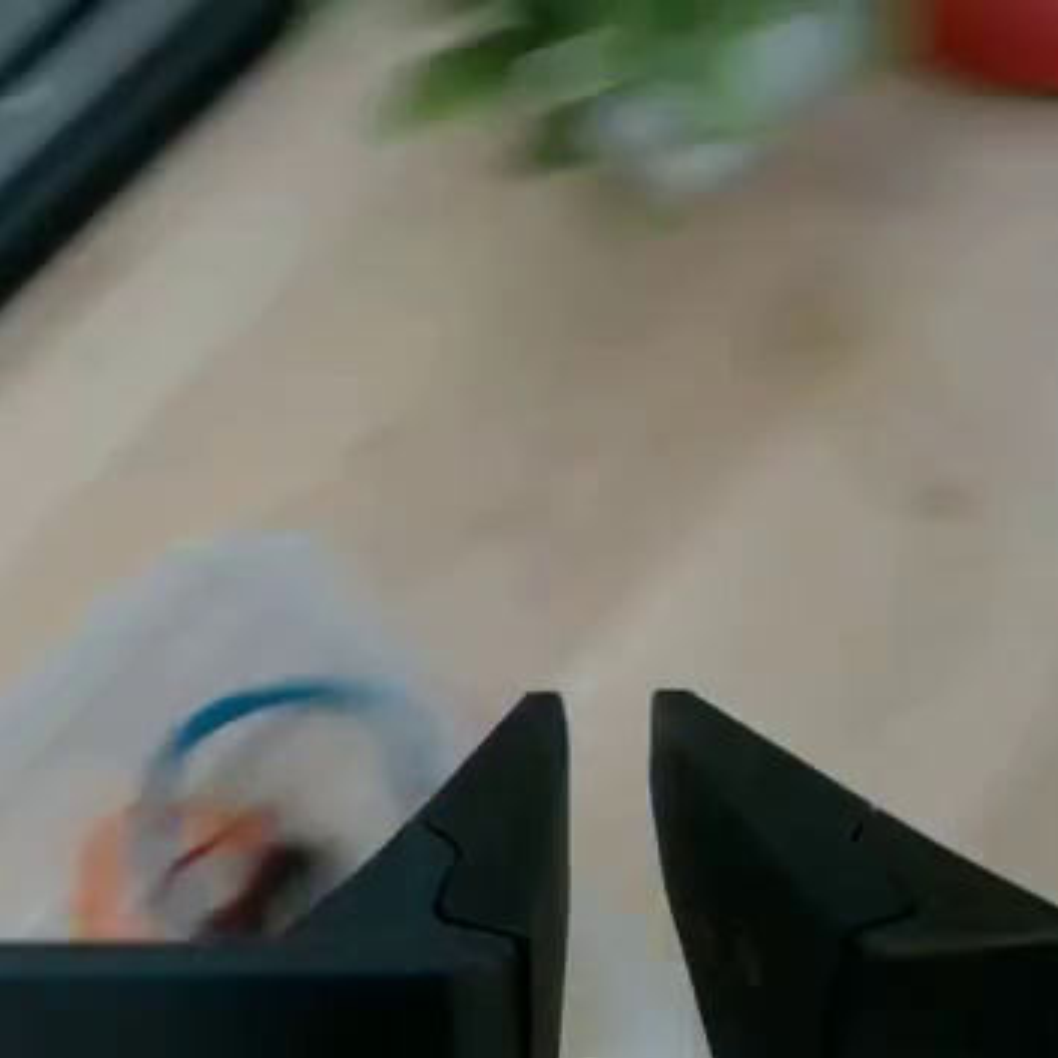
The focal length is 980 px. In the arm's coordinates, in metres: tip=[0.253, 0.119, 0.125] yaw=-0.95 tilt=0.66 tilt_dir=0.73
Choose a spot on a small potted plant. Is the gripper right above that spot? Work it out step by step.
Small potted plant: pixel (653, 88)
Where the gripper would land: (600, 798)
Error right in the picture ≈ 0.014 m
Error up in the picture ≈ 0.126 m
Picture right, in the arm's axes = (cos(yaw), sin(yaw)) = (cos(-0.95), sin(-0.95)) = (0.582, -0.813)
Picture up, in the arm's axes = (-sin(yaw), cos(yaw)) = (0.813, 0.582)
Move = error right * picture right + error up * picture up = 0.014 * (0.582, -0.813) + 0.126 * (0.813, 0.582) = (0.111, 0.062) m
Target = tip + move = (0.253, 0.119) + (0.111, 0.062) = (0.364, 0.181) m
Length of the move = sqrt(0.111^2 + 0.062^2) = 0.127 m
Lined up (within 0.02 m)? 0.127 >= 0.02, so no
